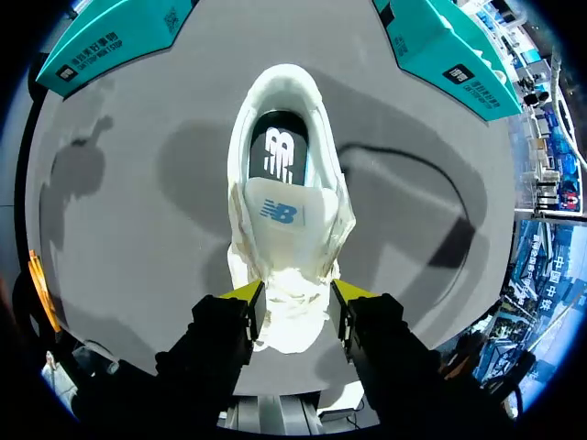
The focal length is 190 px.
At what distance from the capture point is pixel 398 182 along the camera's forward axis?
25.3 centimetres

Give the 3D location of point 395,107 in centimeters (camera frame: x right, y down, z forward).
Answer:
(15.4, -16.3, 24.8)

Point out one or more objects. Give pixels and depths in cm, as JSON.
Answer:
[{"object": "padded white tongue", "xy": [282, 214], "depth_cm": 12.9}, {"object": "dark insole", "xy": [277, 151], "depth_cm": 18.4}]

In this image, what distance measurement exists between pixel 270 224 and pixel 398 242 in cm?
21.4

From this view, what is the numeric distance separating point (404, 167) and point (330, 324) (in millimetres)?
255

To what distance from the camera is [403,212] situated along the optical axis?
257 mm

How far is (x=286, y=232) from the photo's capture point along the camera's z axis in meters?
0.13

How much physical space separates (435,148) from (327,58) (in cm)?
23.3

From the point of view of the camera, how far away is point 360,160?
0.24 metres

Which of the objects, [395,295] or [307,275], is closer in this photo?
[307,275]

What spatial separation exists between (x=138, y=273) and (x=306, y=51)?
406 millimetres

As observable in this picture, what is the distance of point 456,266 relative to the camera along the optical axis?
29.2 cm

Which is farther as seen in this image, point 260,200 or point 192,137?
point 192,137

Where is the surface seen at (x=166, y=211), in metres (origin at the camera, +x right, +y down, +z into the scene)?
(-0.164, 0.000, 0.203)

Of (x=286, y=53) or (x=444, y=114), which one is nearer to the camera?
(x=286, y=53)

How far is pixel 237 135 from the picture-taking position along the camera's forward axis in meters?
0.13

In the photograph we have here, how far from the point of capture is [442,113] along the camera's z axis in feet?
0.88

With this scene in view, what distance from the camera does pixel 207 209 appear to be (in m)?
0.21
